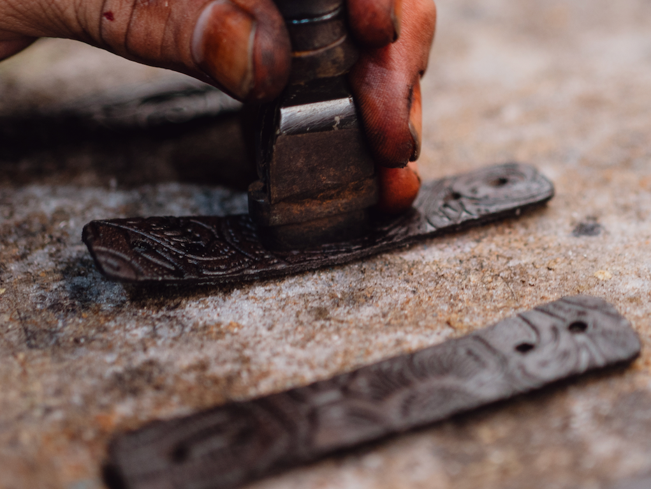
Pixel (x=302, y=82) to the tooled leather piece seen at (x=365, y=401), how far?

6.8 cm

depth check: pixel (x=173, y=255) vs pixel (x=512, y=90), which is farther

Pixel (x=512, y=90)

Pixel (x=164, y=287) — depth?

31.0 cm

I need to know: is the tooled leather piece seen at (x=365, y=401) over 20 cm from the camera? True or false?

True

Find the depth of pixel (x=302, y=82).

30.8 cm

What's the straight distance from pixel (x=173, y=255) over to pixel (x=512, y=90)?

11.2 cm

